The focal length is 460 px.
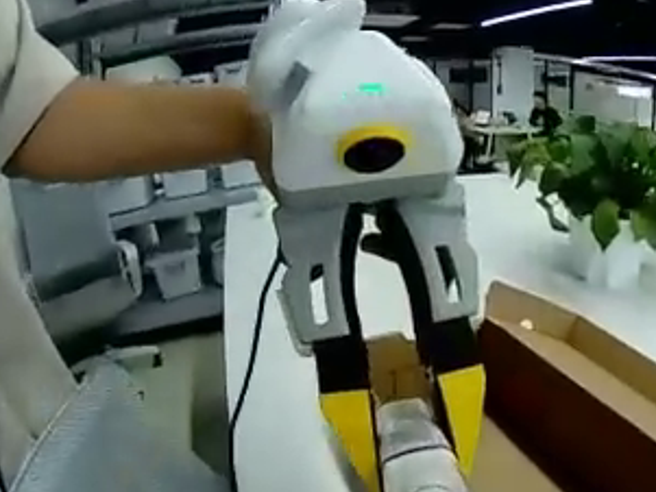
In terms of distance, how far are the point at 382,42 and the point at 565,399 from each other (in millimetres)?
313

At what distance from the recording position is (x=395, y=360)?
1.442 ft

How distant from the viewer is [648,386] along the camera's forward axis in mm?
377

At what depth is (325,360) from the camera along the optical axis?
0.186 m

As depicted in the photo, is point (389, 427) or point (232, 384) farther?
point (232, 384)

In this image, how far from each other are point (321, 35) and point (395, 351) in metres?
0.334

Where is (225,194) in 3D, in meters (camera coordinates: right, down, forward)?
(-0.540, -0.273, 2.354)

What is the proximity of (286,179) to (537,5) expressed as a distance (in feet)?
20.176

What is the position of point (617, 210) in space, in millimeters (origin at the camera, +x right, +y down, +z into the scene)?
(433, -69, 599)

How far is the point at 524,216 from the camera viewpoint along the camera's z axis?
1.170 m

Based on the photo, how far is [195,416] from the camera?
1795 mm

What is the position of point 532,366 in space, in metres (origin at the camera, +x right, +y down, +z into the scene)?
(0.181, 0.107, 0.370)

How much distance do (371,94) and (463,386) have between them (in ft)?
0.396

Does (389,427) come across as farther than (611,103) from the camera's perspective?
No

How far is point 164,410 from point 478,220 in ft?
5.033

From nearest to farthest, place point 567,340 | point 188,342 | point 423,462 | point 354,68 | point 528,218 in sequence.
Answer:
point 423,462 < point 354,68 < point 567,340 < point 528,218 < point 188,342

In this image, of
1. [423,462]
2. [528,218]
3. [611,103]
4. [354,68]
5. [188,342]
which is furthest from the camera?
[611,103]

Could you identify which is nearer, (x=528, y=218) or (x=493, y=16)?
(x=528, y=218)

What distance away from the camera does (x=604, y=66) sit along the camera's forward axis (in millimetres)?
5238

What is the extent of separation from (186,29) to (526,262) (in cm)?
351.7

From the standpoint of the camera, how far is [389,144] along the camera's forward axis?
6.37 inches

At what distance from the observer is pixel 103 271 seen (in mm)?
2078

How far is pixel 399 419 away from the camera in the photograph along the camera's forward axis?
0.589ft
